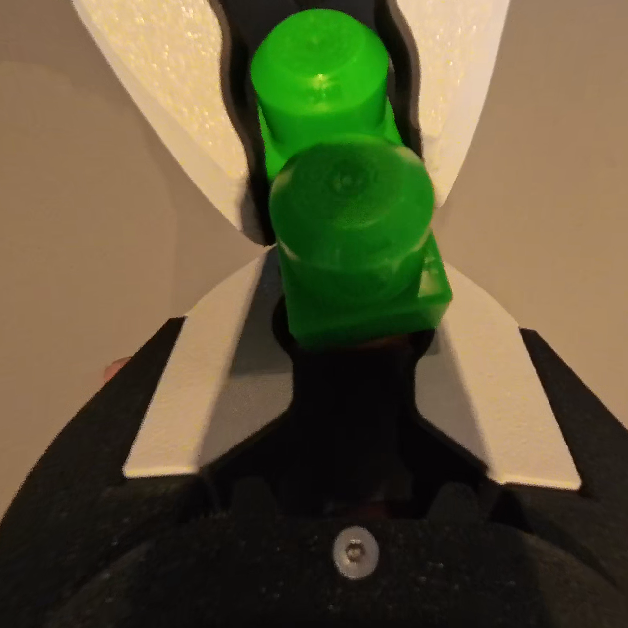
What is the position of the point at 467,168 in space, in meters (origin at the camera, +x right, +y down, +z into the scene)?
(0.060, -0.057, 0.144)

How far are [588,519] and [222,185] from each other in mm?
86

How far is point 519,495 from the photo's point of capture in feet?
0.201

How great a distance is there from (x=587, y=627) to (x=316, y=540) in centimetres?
3.2

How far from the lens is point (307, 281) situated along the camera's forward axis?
66mm

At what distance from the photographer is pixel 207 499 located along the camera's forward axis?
6.9cm

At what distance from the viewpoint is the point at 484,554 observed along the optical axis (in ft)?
0.170

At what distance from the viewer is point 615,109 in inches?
5.35

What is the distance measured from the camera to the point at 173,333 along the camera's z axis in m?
0.093

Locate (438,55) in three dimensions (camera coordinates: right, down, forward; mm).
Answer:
(23, -49, 67)

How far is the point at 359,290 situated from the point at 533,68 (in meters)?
0.148

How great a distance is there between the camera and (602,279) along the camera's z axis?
0.132 m

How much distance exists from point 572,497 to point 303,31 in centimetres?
9.1

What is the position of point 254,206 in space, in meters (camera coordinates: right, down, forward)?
(-0.012, -0.023, 0.084)

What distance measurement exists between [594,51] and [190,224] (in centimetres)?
17.7

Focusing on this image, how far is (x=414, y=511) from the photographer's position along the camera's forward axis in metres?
0.136

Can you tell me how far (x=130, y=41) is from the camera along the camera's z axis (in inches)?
2.72
